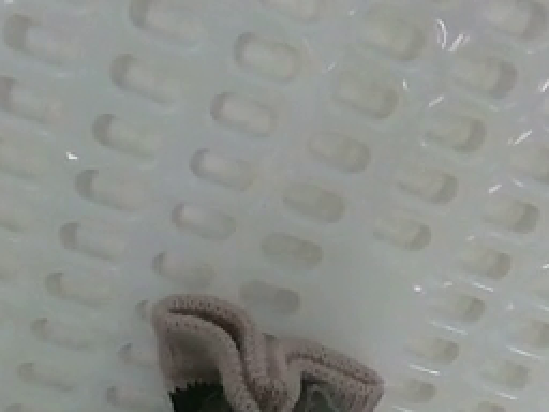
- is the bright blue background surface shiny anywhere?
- It's white rather than blue, and it does have some shiny highlights.
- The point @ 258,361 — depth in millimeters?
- Approximately 132 mm.
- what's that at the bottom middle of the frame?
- a tan knit fabric item, maybe a sock
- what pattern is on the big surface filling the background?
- It has repeating rows of elongated slots with rounded ends.
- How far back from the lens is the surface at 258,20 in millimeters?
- Approximately 124 mm.
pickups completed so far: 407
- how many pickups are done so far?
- 407 pickups
